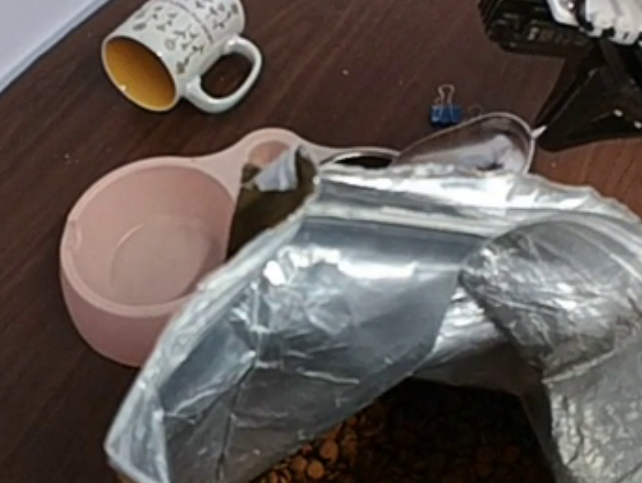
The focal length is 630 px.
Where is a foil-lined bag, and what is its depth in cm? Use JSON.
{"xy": [526, 284], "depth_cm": 17.9}
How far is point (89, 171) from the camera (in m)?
0.532
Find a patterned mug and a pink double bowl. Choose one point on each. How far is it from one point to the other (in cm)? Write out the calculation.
Patterned mug: at (158, 53), depth ≈ 50.5 cm
Pink double bowl: at (147, 232), depth ≈ 48.5 cm
Offset across the image ≈ 15.0 cm
Depth offset = 50.5 − 48.5 = 2.0 cm
Distance = √(offset across the image² + depth offset²) = √(15.0² + 2.0²) = 15.1 cm
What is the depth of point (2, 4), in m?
0.590
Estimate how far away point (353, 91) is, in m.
0.582
